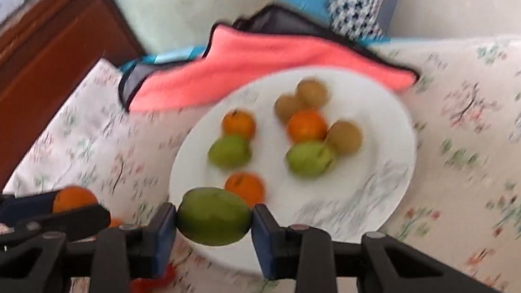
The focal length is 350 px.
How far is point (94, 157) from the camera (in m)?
0.413
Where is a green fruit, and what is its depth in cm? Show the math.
Location: (306, 160)
Endpoints: (285, 159), (334, 159)
Apparent span = 334 - 285 = 49 px
Actual span ~ 3.6 cm
Depth = focal length * actual span / apparent span = 350 * 3.6 / 49 = 25.7 cm
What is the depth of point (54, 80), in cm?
45.7
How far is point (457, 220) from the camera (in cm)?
18.7
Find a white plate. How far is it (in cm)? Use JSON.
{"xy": [351, 200], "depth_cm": 22.8}
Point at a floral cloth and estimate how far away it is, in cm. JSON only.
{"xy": [498, 200], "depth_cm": 17.8}
